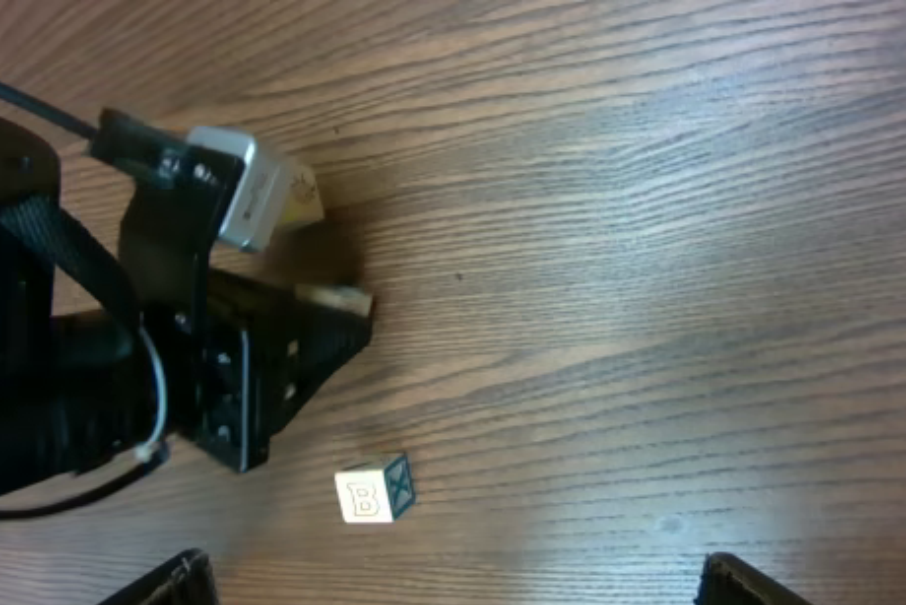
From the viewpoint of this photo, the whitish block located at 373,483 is 33.9cm away.
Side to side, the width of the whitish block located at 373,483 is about 4.1cm.
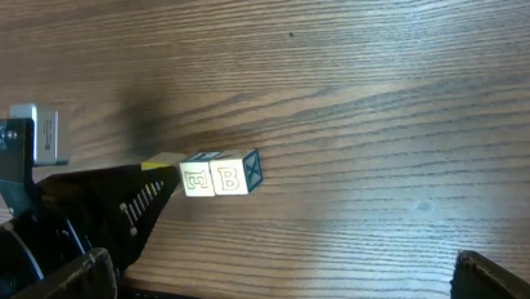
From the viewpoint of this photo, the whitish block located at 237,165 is 33.0cm away.
